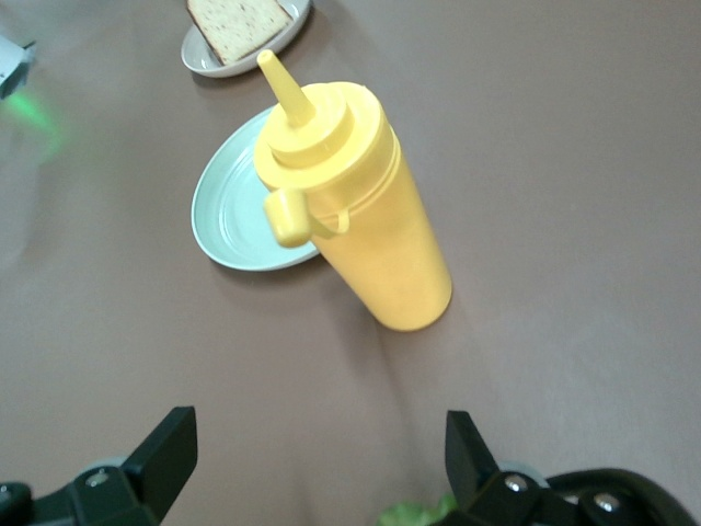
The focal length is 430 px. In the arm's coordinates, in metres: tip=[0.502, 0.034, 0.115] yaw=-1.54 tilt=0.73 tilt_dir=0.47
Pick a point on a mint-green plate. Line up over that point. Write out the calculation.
Mint-green plate: pixel (232, 230)
Spot straight below the gripper: (405, 452)
Gap right in the picture ≈ -0.151 m
Gap up in the picture ≈ 0.203 m
Picture right, in the arm's axes = (cos(yaw), sin(yaw)) = (cos(-1.54), sin(-1.54)) = (0.031, -1.000)
Picture up, in the arm's axes = (-sin(yaw), cos(yaw)) = (1.000, 0.031)
Move = gap right * picture right + gap up * picture up = -0.151 * (0.031, -1.000) + 0.203 * (1.000, 0.031) = (0.198, 0.157) m
Goal = tip + move = (0.502, 0.034) + (0.198, 0.157) = (0.700, 0.191) m
Length of the move = sqrt(0.198^2 + 0.157^2) = 0.253 m
Lined up to begin with (within 0.02 m)? 0.253 >= 0.02, so no
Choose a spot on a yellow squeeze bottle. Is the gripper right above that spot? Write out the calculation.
Yellow squeeze bottle: pixel (330, 163)
Spot straight below the gripper: (405, 452)
Gap right in the picture ≈ 0.021 m, after correcting for the viewing angle (in raw pixels, the point is left of the landing spot)
Gap up in the picture ≈ 0.087 m
Picture right, in the arm's axes = (cos(yaw), sin(yaw)) = (cos(-1.54), sin(-1.54)) = (0.031, -1.000)
Picture up, in the arm's axes = (-sin(yaw), cos(yaw)) = (1.000, 0.031)
Move = gap right * picture right + gap up * picture up = 0.021 * (0.031, -1.000) + 0.087 * (1.000, 0.031) = (0.088, -0.018) m
Goal = tip + move = (0.502, 0.034) + (0.088, -0.018) = (0.590, 0.016) m
Length of the move = sqrt(0.088^2 + (-0.018)^2) = 0.090 m
Lined up (within 0.02 m)? 0.090 >= 0.02, so no
